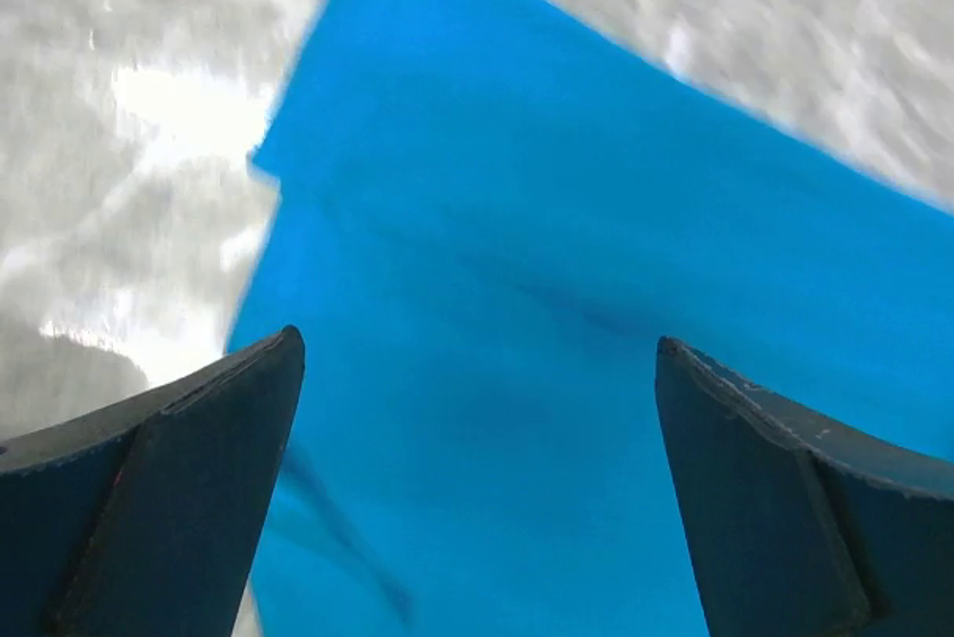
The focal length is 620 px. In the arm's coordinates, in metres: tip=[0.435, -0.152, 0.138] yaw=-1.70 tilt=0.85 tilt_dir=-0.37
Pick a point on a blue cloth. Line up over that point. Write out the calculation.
Blue cloth: at (514, 206)
Spot straight below the gripper: (417, 297)
Gap right in the picture ≈ 0.042 m
Gap up in the picture ≈ 0.039 m
Picture right, in the arm's axes = (cos(yaw), sin(yaw)) = (cos(-1.70), sin(-1.70)) = (-0.129, -0.992)
Picture up, in the arm's axes = (-sin(yaw), cos(yaw)) = (0.992, -0.129)
Move = gap right × picture right + gap up × picture up = 0.042 × (-0.129, -0.992) + 0.039 × (0.992, -0.129) = (0.033, -0.047) m
Target = tip + move = (0.435, -0.152) + (0.033, -0.047) = (0.468, -0.199) m
Length of the move = √(0.033² + (-0.047)²) = 0.057 m
Already lined up (within 0.02 m)? 0.057 ≥ 0.02, so no
